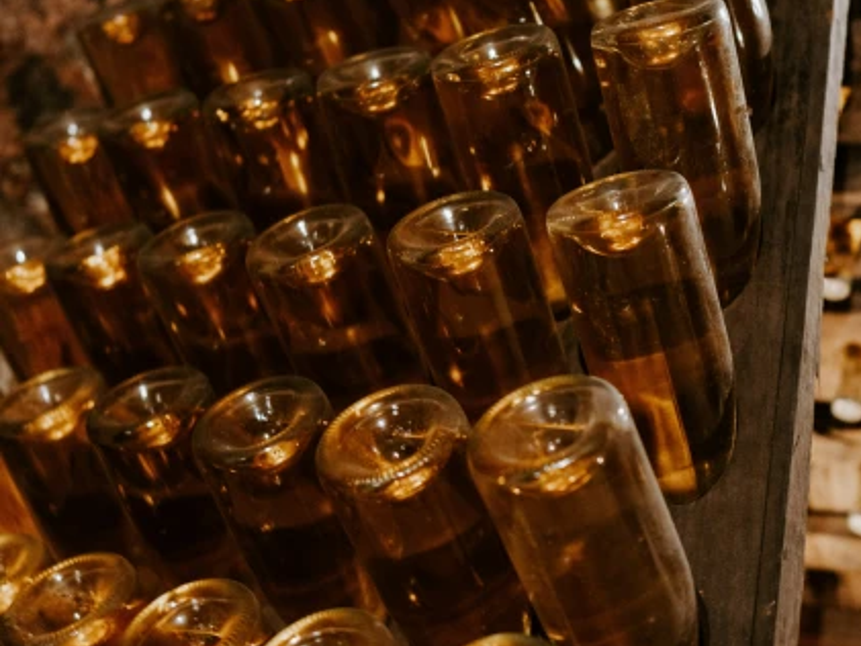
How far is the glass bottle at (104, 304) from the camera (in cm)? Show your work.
Opposite edges: (93, 232), (126, 380)
True span ≈ 14.4 cm
Span in pixels = sqrt((126 - 93)^2 + (380 - 232)^2) = 152 px
Focal length ≈ 1200 px
Distance = focal length * true span / span in pixels = 1200 * 14.4 / 152 = 113.7 cm
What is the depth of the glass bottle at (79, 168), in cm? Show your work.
Opposite edges: (58, 116), (98, 231)
True span ≈ 13.1 cm
Span in pixels = sqrt((98 - 58)^2 + (231 - 116)^2) = 122 px
Distance = focal length * true span / span in pixels = 1200 * 13.1 / 122 = 128.9 cm
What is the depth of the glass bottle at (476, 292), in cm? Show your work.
Opposite edges: (441, 198), (506, 395)
True span ≈ 14.3 cm
Span in pixels = sqrt((506 - 441)^2 + (395 - 198)^2) = 207 px
Distance = focal length * true span / span in pixels = 1200 * 14.3 / 207 = 82.9 cm
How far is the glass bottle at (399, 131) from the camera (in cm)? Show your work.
Opposite edges: (365, 53), (411, 212)
True span ≈ 14.3 cm
Span in pixels = sqrt((411 - 365)^2 + (212 - 53)^2) = 166 px
Distance = focal length * true span / span in pixels = 1200 * 14.3 / 166 = 103.4 cm
